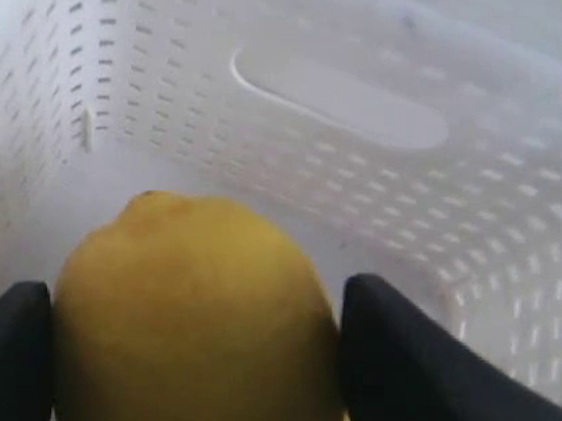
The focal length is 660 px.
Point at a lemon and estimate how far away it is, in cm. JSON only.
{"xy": [198, 344], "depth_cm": 10.3}
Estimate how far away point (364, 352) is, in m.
0.105
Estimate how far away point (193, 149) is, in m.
0.202
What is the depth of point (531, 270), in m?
0.168
